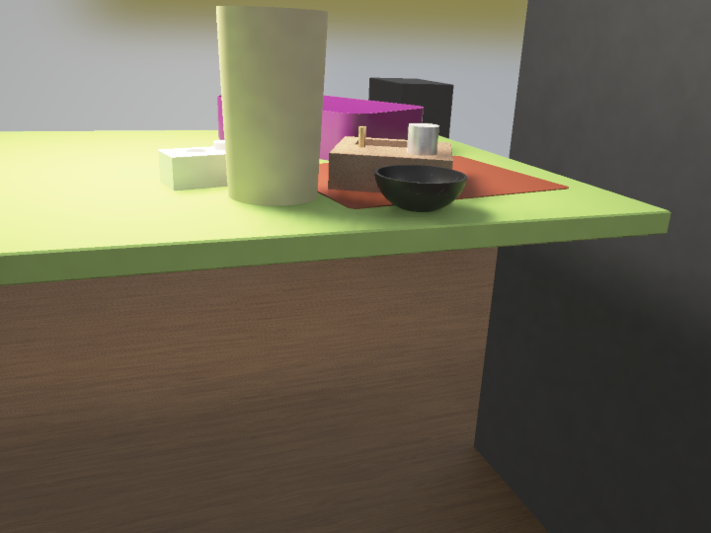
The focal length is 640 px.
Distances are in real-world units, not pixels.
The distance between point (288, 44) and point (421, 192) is 20cm.
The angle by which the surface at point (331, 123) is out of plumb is 0 degrees.
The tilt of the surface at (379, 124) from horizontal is 90 degrees.
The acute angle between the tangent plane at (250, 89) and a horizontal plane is 88 degrees.
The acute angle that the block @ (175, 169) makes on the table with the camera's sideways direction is 33 degrees.
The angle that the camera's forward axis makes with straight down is 70 degrees.
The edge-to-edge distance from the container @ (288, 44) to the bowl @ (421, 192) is 6cm.
